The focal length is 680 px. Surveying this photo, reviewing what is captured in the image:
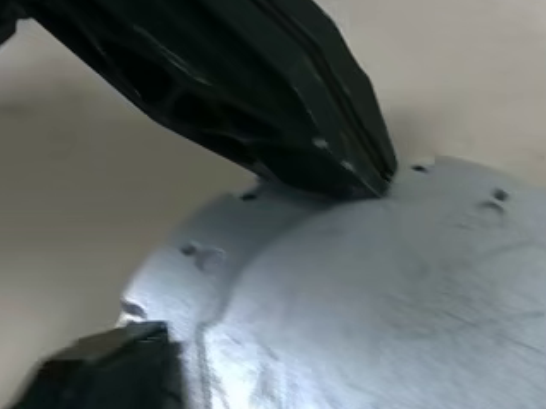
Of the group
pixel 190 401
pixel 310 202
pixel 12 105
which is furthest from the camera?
pixel 12 105

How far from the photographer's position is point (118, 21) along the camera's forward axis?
0.098 meters

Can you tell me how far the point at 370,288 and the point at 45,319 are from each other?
0.265 ft

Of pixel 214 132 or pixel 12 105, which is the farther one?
pixel 12 105

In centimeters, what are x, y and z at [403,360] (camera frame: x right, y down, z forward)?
(1.8, 2.2, 9.2)

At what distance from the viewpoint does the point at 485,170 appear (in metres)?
0.117

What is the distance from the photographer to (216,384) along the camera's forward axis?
0.305 ft

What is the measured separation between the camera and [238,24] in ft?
0.318

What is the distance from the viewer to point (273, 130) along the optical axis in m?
0.106

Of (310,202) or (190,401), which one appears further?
(310,202)

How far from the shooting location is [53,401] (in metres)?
0.069

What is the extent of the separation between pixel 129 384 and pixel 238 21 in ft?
0.168

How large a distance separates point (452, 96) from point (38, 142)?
0.355ft

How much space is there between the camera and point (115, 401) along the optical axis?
0.078 meters

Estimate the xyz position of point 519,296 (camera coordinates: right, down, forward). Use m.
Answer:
(0.036, 0.014, 0.096)

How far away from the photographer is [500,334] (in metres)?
0.093

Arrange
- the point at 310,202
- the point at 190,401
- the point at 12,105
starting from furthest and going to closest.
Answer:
the point at 12,105
the point at 310,202
the point at 190,401

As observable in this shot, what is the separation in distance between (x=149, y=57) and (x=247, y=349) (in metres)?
0.045

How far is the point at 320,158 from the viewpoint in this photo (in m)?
0.107

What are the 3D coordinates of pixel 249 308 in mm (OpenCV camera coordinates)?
(-3, 16, 100)

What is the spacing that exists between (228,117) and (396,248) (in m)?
0.033

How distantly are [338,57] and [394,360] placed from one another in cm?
4.7

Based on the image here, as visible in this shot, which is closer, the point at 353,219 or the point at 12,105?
the point at 353,219
